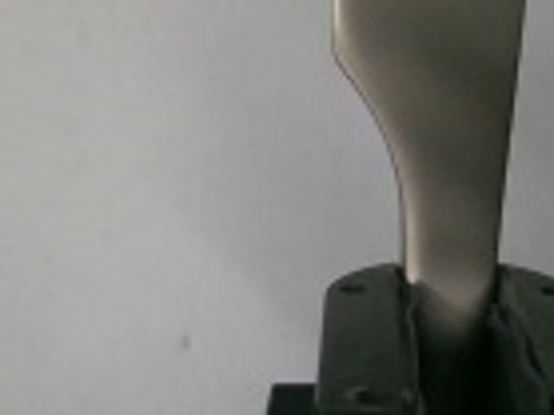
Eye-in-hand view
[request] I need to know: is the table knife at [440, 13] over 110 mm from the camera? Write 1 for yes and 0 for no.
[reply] 0
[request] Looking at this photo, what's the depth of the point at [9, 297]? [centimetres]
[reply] Estimated at 16.6 cm.
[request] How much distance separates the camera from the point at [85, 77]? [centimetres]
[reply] Roughly 17.5 cm.
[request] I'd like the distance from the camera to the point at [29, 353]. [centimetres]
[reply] About 16.2 cm from the camera.
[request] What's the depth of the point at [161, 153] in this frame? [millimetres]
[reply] It's about 167 mm away.
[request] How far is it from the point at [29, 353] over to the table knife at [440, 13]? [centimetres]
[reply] I'd say 10.9 cm.
